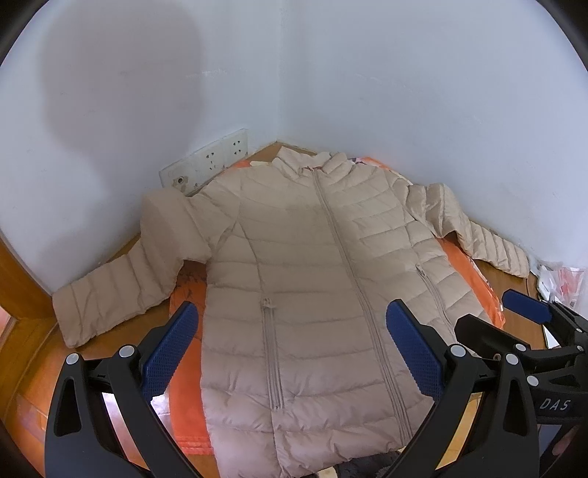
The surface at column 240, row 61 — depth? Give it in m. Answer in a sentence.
The z-distance from the camera to the surface at column 240, row 61 is 0.404 m.
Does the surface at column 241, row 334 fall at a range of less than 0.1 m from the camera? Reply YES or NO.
NO.
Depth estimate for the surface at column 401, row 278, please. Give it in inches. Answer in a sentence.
From the lens, the surface at column 401, row 278 is about 12.9 in away.
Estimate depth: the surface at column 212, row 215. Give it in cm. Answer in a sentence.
From the viewpoint of this photo, the surface at column 212, row 215 is 37.9 cm away.
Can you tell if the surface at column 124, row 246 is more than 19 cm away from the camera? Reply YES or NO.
YES.
